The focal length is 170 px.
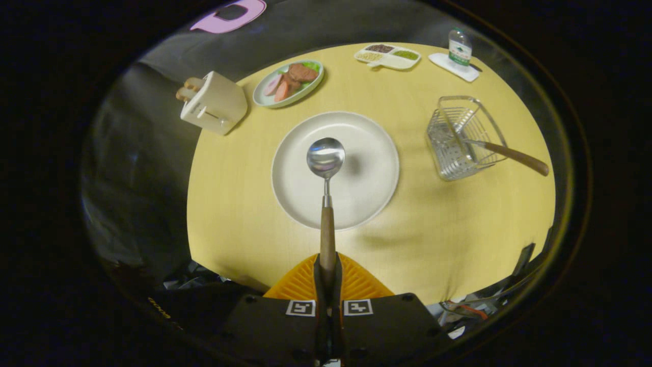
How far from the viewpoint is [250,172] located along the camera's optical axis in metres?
0.333

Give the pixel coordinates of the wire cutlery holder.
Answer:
(461, 137)

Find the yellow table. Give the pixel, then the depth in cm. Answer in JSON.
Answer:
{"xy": [244, 204], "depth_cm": 32.1}

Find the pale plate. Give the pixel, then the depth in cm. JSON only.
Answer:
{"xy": [367, 168], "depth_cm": 25.0}

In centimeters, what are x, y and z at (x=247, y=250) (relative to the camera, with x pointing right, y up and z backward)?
(-17.0, -14.3, -29.8)

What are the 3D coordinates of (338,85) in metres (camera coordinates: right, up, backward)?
(0.022, 0.275, -0.313)

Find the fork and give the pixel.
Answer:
(514, 157)

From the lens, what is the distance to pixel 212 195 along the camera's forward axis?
1.195ft

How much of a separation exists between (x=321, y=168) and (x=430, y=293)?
0.277 m

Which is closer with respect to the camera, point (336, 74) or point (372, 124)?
point (372, 124)

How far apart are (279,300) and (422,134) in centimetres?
30.6

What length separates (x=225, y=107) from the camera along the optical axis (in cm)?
31.4

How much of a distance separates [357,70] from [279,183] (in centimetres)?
36.8

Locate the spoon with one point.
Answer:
(326, 204)

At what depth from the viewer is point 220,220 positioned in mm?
338

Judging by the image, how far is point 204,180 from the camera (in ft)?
1.286

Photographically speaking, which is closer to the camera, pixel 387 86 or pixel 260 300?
pixel 260 300

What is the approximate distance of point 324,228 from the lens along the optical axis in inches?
5.55

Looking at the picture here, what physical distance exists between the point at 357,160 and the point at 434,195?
5.35 inches

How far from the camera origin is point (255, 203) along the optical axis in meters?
0.312

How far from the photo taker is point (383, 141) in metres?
0.239

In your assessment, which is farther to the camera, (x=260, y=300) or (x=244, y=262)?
(x=244, y=262)
